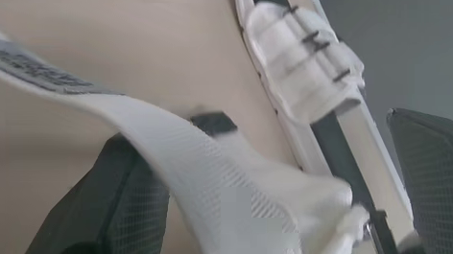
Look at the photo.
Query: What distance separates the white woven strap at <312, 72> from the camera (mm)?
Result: 305 millimeters
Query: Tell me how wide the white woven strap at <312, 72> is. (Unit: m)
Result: 0.071 meters
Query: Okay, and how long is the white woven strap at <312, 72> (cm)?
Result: 10.7 centimeters
